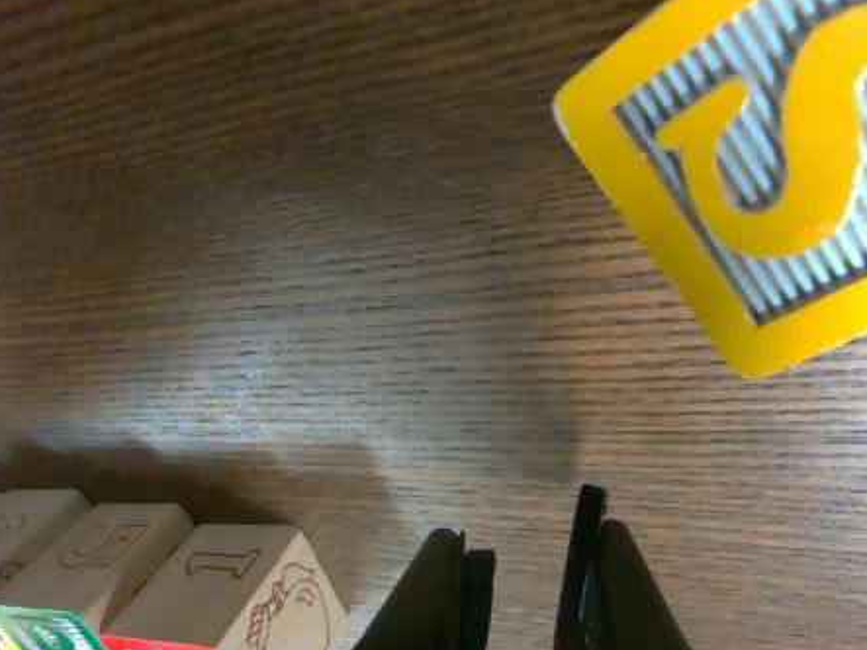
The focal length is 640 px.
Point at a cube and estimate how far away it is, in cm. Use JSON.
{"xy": [231, 619], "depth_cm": 11.8}
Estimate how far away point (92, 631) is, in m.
0.124
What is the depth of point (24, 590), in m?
0.133
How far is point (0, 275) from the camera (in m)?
0.126
